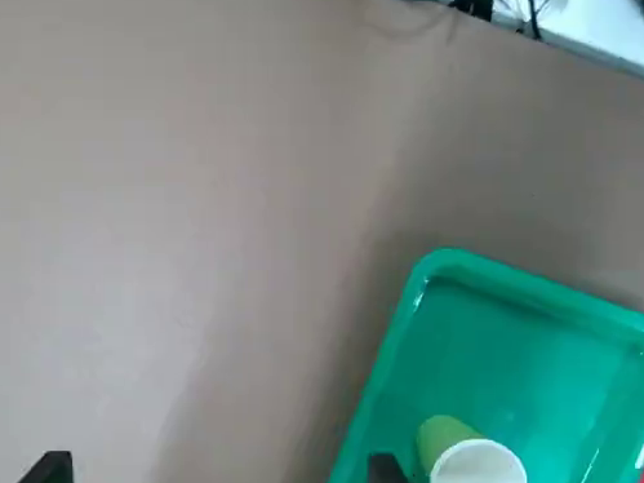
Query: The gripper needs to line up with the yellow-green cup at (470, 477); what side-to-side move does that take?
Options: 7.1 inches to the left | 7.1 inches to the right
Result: 7.1 inches to the right
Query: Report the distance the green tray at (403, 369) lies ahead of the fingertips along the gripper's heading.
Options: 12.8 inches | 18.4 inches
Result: 12.8 inches
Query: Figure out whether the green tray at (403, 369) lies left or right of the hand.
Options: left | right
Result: right
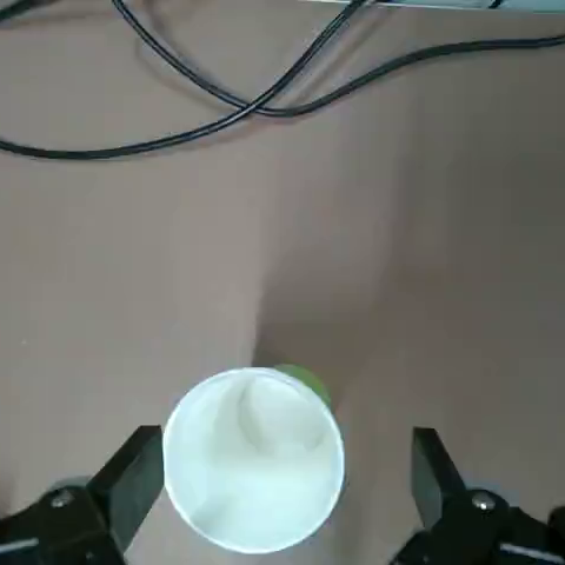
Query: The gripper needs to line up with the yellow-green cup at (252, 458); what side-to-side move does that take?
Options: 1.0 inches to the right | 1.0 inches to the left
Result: 1.0 inches to the left
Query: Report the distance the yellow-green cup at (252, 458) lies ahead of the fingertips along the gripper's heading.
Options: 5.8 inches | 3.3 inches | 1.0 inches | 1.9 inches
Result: 3.3 inches
